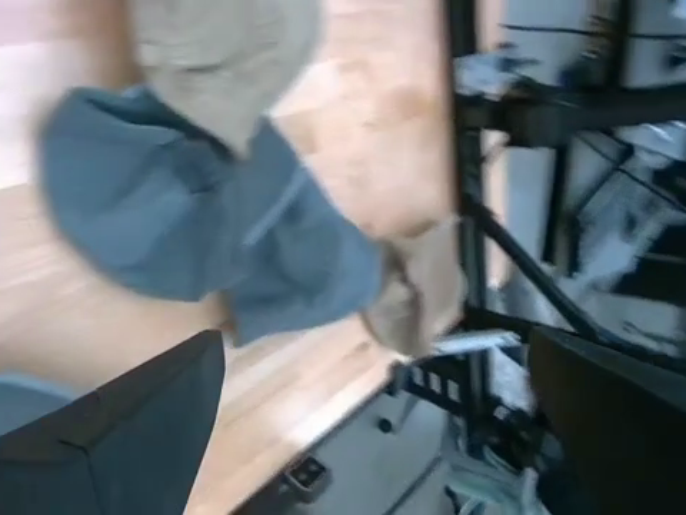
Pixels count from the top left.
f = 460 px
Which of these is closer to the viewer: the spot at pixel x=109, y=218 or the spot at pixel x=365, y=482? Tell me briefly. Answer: Looks like the spot at pixel x=109, y=218.
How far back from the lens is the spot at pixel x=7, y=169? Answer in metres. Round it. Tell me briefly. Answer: Its depth is about 0.33 m.
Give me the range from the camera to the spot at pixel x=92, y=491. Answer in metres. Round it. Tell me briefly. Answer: 0.06 m, roughly.
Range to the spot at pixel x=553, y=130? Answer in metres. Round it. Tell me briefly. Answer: Approximately 0.65 m.
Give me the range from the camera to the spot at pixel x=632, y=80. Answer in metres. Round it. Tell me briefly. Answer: Close to 0.92 m.
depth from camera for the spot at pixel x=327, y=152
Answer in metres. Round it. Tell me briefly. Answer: Roughly 0.56 m.
